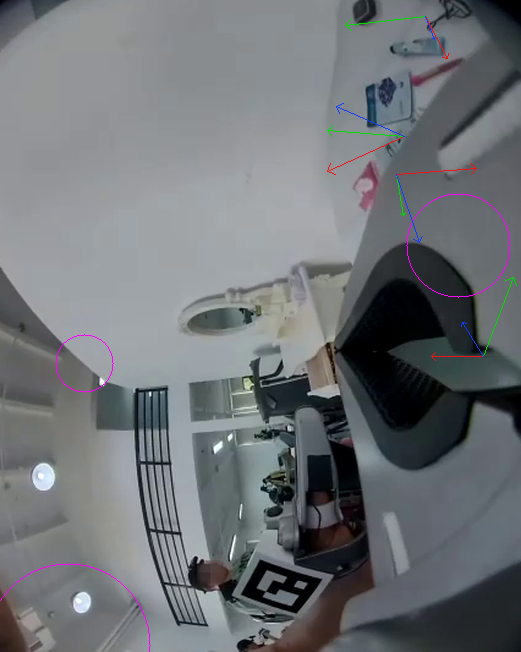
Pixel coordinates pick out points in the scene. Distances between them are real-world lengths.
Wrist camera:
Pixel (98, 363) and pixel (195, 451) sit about 232 cm from each other.
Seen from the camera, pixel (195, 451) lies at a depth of 285 cm.
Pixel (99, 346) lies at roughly 145 cm from the camera.
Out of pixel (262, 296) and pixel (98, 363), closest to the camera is pixel (262, 296).
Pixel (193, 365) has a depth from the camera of 233 cm.
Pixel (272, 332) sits 150 cm from the camera.
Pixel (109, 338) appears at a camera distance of 136 cm.
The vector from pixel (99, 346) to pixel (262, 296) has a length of 167 cm.
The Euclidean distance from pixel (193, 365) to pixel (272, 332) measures 136 cm.
